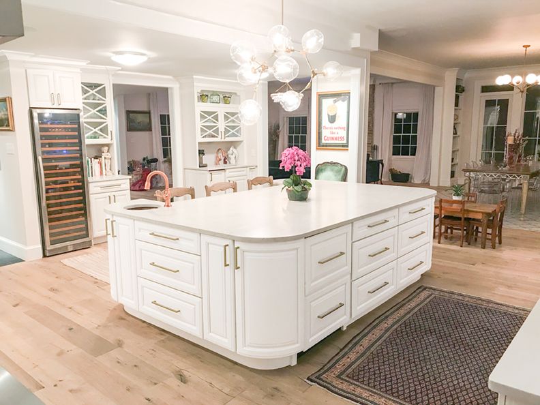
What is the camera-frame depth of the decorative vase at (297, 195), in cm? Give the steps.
Opposite edges: (286, 191), (309, 192)
Real span across the view: about 19.4 cm
Span in pixels = sqrt((309 - 286)^2 + (192 - 191)^2) = 23 px
Focal length: about 440 px
Depth = focal length * real span / span in pixels = 440 * 19.4 / 23 = 371.1 cm
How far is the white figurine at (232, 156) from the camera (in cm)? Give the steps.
Opposite edges: (232, 145), (232, 164)
Real span across the view: about 36.2 cm
Span in pixels = 164 - 145 = 19 px
Depth = focal length * real span / span in pixels = 440 * 36.2 / 19 = 838.3 cm
